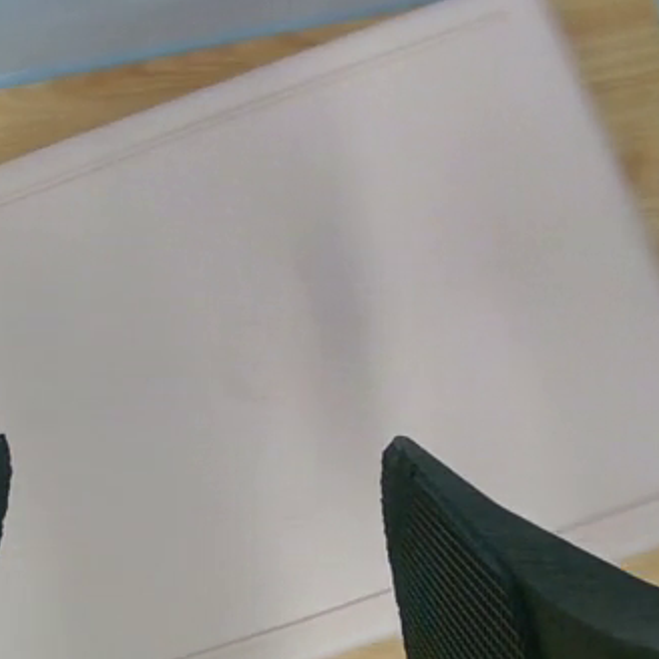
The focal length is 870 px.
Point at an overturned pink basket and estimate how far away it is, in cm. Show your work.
Location: (270, 266)
Edges: (176, 100), (364, 643)
Size in pixels = sqrt((364 - 176)**2 + (643 - 100)**2) = 575 px
True size ~ 18.8 cm
Depth = focal length * true size / size in pixels = 870 * 18.8 / 575 = 28.4 cm
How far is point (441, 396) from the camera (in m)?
0.275
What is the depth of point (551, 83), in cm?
28.5
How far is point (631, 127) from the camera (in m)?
0.363
